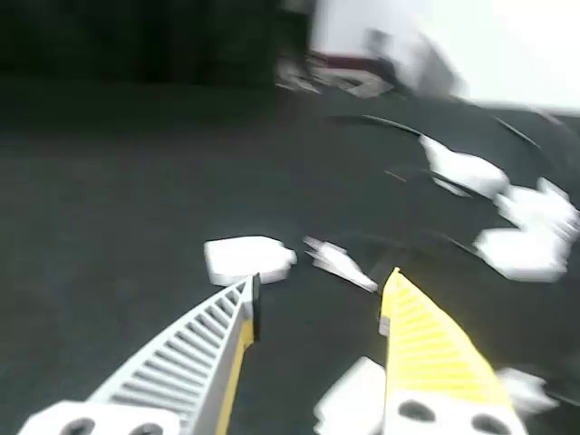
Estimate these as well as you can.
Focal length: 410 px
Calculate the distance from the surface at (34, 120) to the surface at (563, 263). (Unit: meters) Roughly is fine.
0.51m

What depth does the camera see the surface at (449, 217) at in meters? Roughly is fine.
0.38m

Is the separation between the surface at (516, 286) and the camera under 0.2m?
Nope

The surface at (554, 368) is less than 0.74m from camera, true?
Yep

